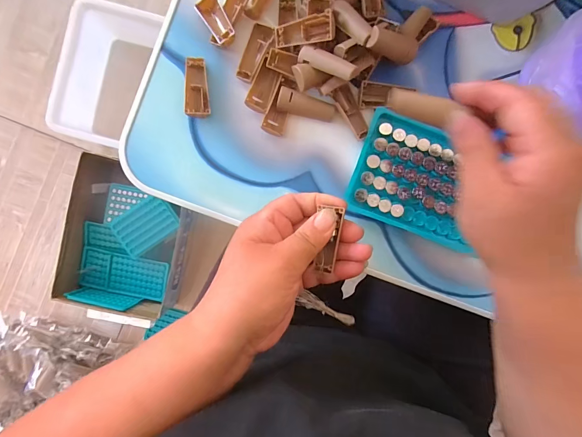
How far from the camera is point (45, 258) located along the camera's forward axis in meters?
0.793

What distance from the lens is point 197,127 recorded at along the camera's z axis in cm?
29.4

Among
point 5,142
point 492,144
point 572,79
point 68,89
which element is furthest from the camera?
point 5,142

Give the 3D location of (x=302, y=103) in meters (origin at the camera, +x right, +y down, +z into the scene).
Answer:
(0.010, -0.099, 0.285)

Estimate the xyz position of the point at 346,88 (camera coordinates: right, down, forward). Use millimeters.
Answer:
(49, -113, 290)

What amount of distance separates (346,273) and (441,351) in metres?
0.148

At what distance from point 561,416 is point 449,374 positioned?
9.9 centimetres

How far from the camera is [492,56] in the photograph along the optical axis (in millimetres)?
303

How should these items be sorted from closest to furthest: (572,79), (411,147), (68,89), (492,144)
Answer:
(492,144) < (572,79) < (411,147) < (68,89)

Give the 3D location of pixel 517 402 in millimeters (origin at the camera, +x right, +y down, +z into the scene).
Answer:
(158, 128, 231)

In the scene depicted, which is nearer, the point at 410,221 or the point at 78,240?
the point at 410,221

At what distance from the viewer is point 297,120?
0.292 m

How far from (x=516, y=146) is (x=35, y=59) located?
1.023 metres

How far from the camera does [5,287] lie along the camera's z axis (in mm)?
796

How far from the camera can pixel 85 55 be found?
2.315 feet

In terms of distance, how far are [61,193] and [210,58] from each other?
0.707 metres

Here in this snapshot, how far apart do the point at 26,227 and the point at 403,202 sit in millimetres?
886

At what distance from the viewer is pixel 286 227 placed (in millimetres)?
240

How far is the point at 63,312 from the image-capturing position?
0.810 m

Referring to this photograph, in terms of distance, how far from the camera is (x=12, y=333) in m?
0.676

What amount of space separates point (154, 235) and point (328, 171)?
1.771ft

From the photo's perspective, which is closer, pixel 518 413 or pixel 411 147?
pixel 518 413

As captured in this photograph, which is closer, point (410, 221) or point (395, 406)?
point (395, 406)
